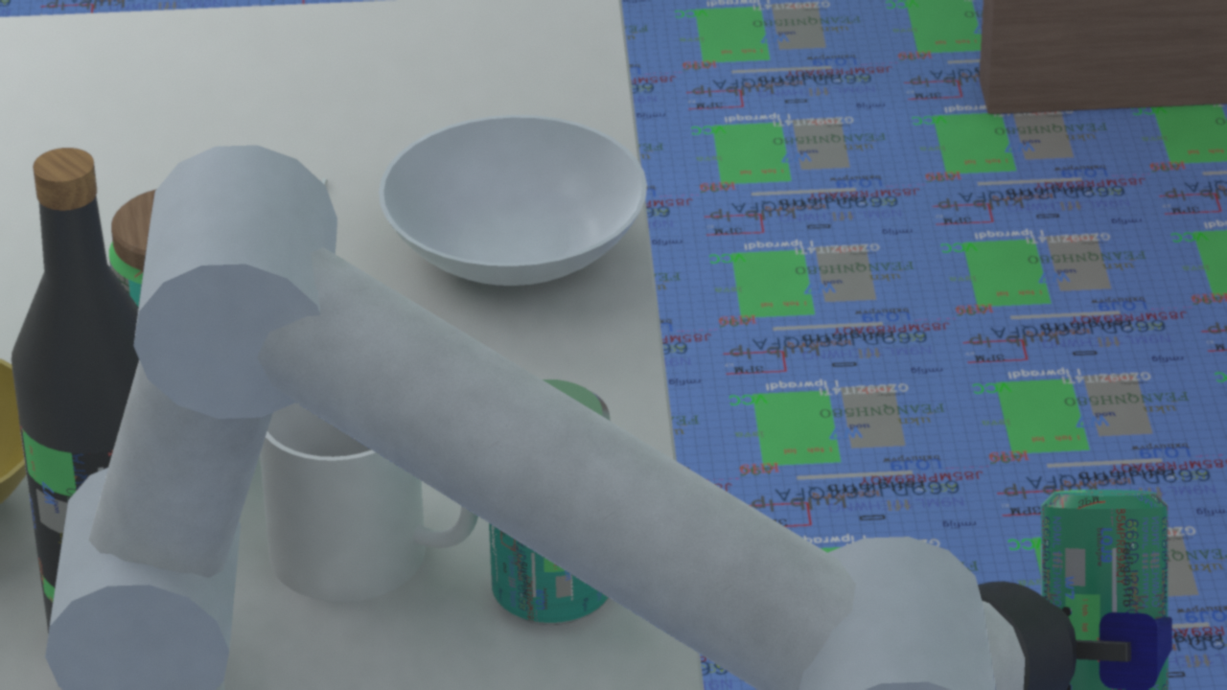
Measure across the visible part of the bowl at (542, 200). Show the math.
Actual span ≈ 16.0 cm
Opposite edges: (380, 200), (644, 200)
Span in the image = 644 - 380 = 264 px
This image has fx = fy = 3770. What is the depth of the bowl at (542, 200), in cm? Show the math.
Distance = focal length · actual span / span in the image = 3770 · 16.0 / 264 = 228.5 cm
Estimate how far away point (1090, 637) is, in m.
1.82
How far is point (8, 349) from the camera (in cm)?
223.6
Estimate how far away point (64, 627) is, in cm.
177.4
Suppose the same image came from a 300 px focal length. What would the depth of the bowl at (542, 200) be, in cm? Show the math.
Distance = focal length · actual span / span in the image = 300 · 16.0 / 264 = 18.2 cm
